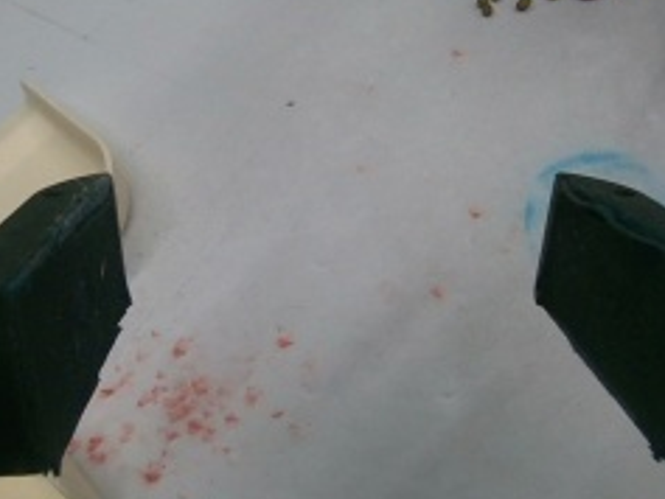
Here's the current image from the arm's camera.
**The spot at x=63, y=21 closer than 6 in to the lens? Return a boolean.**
False

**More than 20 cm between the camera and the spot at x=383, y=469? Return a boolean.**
False

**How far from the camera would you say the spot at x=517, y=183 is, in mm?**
I'd estimate 191 mm.

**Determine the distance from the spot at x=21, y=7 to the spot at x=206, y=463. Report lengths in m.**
0.273 m or so.

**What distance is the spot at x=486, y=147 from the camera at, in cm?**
Its depth is about 20.0 cm.

